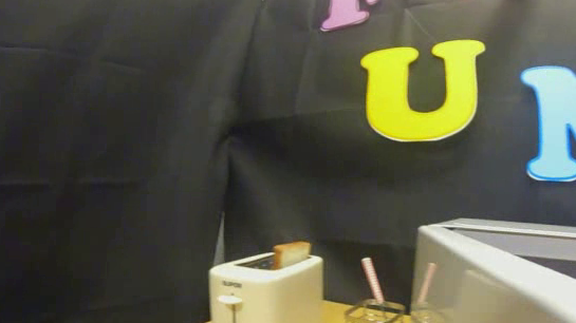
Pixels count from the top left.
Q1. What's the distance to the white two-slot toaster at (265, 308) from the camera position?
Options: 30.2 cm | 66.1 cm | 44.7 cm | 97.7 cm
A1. 44.7 cm

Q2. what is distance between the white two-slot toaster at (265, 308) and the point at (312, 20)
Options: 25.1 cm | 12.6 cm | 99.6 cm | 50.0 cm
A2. 99.6 cm

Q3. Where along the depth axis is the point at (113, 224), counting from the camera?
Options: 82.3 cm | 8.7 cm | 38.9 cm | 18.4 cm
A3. 82.3 cm

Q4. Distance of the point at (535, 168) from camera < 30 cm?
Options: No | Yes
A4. No

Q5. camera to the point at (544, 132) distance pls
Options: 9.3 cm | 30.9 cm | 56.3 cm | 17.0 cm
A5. 56.3 cm

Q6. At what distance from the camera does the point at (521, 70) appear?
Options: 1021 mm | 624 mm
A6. 624 mm

